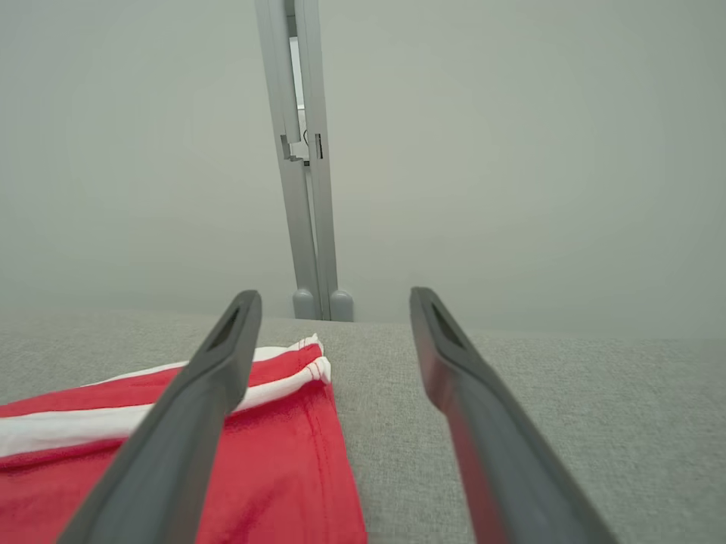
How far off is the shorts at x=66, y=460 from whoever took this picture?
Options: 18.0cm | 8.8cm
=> 18.0cm
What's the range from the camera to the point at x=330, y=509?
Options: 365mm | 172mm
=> 172mm
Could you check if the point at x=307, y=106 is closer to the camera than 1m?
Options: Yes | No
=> Yes
